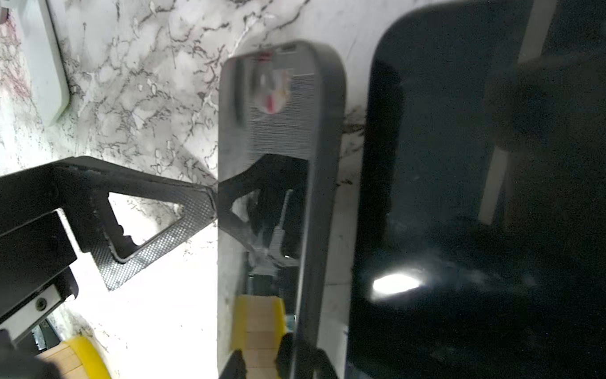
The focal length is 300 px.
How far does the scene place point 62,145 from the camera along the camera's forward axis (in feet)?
0.81

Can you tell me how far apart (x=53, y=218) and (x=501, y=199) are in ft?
0.57

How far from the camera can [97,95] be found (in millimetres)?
191

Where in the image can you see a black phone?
[275, 163]

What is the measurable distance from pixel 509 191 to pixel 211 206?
0.357 feet

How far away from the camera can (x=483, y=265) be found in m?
0.07

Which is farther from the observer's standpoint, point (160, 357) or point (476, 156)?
point (160, 357)

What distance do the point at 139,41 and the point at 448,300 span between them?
17.6 centimetres

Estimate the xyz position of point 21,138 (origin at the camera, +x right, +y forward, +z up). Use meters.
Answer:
(-0.339, 0.325, 0.057)

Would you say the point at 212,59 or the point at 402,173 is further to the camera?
the point at 212,59

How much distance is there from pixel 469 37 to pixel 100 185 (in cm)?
14.7

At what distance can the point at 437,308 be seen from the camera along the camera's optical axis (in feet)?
0.26

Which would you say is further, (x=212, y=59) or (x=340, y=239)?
(x=212, y=59)

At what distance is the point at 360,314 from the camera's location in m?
0.09

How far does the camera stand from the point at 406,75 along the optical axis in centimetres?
7.5

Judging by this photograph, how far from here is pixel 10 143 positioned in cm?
35.9

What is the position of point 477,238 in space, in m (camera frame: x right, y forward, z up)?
(0.040, 0.073, -0.011)

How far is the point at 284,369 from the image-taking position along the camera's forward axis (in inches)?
3.17
